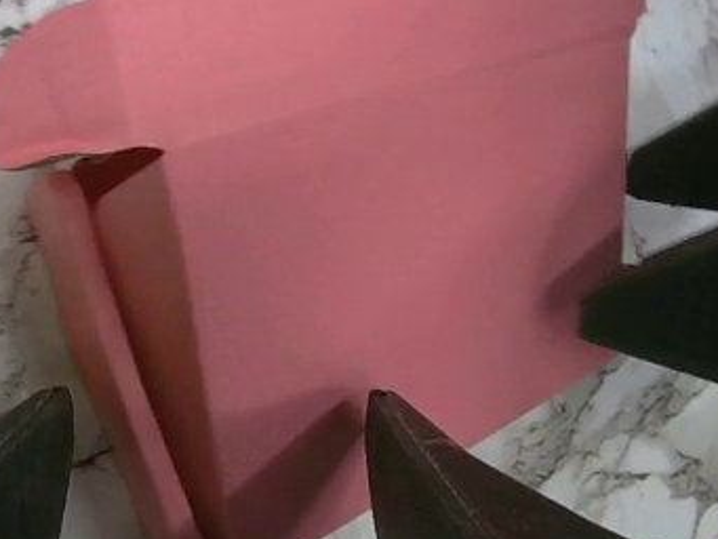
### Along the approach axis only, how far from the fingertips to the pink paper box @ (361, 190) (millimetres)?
24

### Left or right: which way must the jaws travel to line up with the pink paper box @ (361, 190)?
right

